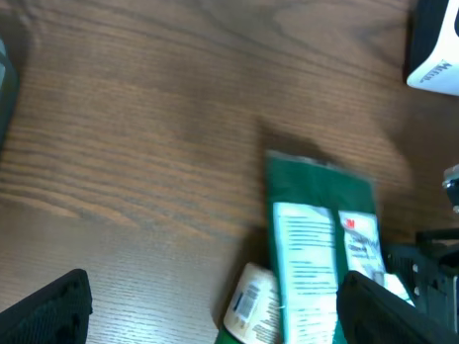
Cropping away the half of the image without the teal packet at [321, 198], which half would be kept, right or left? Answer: Right.
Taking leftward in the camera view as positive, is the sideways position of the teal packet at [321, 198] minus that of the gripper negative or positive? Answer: Negative.
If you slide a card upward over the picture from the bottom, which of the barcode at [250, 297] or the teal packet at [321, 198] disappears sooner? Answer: The barcode.
